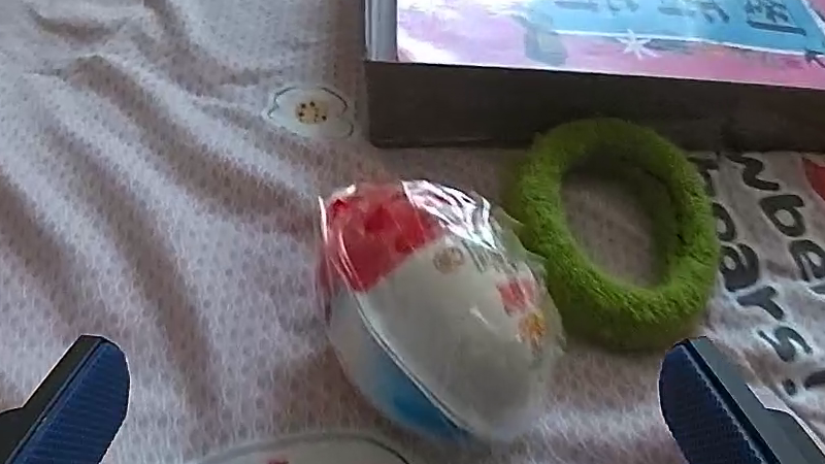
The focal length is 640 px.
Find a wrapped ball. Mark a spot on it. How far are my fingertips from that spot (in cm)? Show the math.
Where the fingertips would meet: at (398, 323), depth ≈ 13.1 cm
Wrapped ball: at (441, 343), depth ≈ 13.0 cm
Forward = object depth - fingertip depth = 13.0 - 13.1 = -0.1 cm
Right of the fingertips ≈ 0.9 cm
Down from the fingertips ≈ 0.4 cm
Distance = sqrt(forward^2 + right^2 + down^2) = sqrt((-0.1)^2 + 0.9^2 + 0.4^2) = 1.0 cm
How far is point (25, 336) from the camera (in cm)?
15.4
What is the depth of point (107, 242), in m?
0.181
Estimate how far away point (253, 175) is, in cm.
20.7
